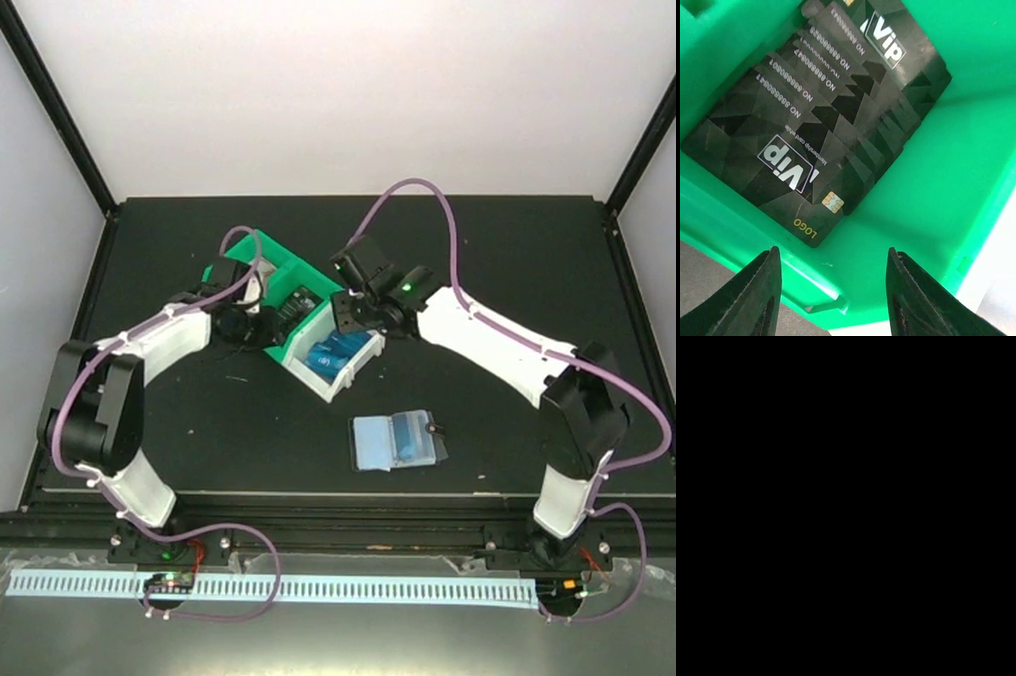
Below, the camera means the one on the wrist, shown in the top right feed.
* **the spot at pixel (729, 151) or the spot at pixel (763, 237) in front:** The spot at pixel (763, 237).
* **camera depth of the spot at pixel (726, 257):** 9.8 cm.
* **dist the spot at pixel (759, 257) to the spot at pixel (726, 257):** 2.6 cm.
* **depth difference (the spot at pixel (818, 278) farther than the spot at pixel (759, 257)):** 3.1 cm.
